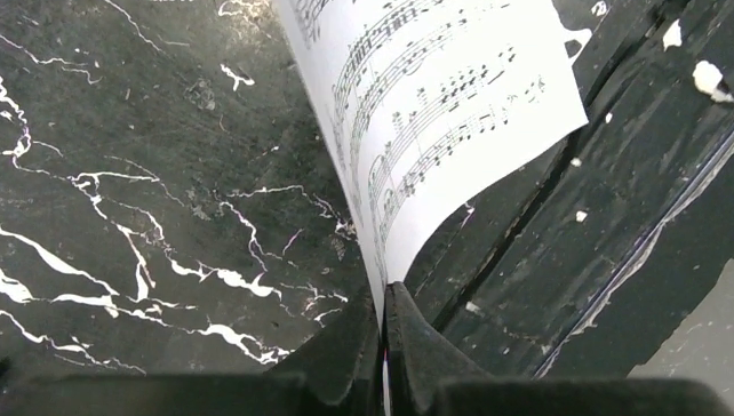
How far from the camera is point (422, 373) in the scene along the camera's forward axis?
2.97 inches

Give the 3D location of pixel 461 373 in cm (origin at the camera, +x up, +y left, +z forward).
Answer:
(-2.7, -1.5, 7.8)

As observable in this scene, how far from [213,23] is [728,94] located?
0.828ft

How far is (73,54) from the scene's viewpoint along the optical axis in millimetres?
224

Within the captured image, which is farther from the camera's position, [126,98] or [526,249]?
[526,249]

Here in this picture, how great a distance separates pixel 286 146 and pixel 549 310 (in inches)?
6.71

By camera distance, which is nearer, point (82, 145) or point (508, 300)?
point (82, 145)

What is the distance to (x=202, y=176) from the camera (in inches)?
9.58

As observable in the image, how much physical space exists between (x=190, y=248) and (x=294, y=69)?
104 mm

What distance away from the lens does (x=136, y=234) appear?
0.824 ft

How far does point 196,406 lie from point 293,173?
0.215 m

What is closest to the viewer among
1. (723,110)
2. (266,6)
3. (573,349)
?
(266,6)

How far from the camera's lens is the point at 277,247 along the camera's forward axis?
256mm

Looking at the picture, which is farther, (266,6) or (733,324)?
(733,324)

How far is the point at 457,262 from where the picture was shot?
0.868 ft

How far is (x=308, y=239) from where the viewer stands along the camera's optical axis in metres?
0.255

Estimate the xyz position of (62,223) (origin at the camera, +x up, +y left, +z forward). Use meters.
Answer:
(-0.008, 0.149, 0.248)

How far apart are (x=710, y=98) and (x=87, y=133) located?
30.4 cm

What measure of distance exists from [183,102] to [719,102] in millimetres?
263

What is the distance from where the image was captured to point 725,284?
0.272 meters

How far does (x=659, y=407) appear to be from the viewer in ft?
0.101

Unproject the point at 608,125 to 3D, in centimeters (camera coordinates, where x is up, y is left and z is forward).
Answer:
(4.2, -12.3, 24.6)

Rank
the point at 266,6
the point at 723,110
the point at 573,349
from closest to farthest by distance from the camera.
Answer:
1. the point at 266,6
2. the point at 723,110
3. the point at 573,349
